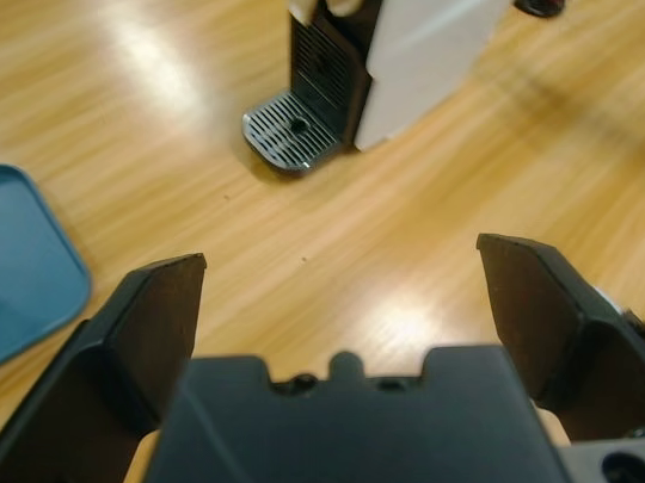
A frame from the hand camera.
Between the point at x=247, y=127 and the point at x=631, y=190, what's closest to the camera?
Going with the point at x=247, y=127.
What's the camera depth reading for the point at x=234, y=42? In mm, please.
I'd estimate 438 millimetres.
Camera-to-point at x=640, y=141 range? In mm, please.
Estimated at 472 millimetres.
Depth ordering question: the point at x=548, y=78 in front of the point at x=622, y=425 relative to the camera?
no
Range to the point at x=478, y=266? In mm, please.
Approximately 356 millimetres.
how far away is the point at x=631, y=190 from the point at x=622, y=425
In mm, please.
Estimated: 502 millimetres.
